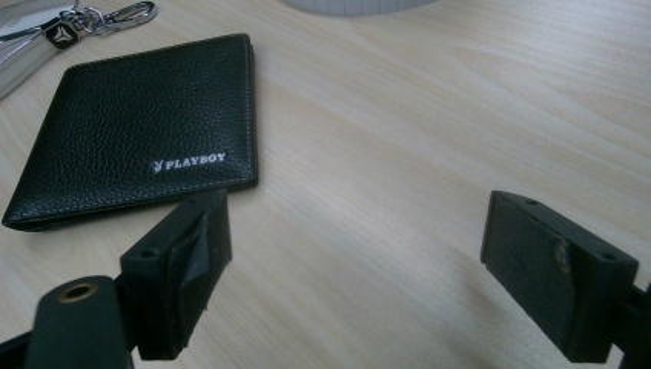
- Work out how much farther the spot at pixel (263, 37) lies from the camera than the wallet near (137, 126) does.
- about 0.041 meters
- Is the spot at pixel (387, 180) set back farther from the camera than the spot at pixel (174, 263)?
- yes
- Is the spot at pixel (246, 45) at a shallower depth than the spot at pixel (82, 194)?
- no
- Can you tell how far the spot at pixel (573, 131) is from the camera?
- about 0.137 meters
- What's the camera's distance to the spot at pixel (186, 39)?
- about 0.218 meters
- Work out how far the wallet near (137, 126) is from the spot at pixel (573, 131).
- about 0.196 meters
